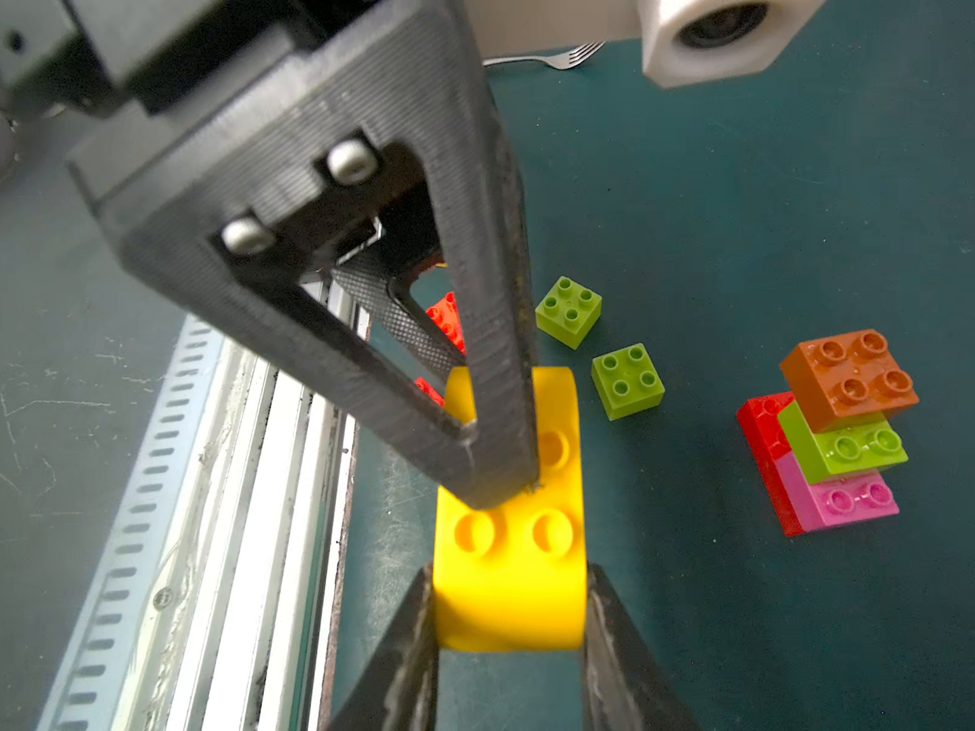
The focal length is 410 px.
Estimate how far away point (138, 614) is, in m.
0.234
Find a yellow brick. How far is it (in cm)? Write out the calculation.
Position in the image: (512, 552)
Edge pixels: (437, 511), (582, 508)
Apparent size = √((582 - 437)² + (511 - 508)²) = 145 px
Real size ≈ 3.1 cm
Distance = focal length × real size / apparent size = 410 × 3.1 / 145 = 8.8 cm
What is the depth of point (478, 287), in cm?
7.1
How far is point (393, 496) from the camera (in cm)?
24.8
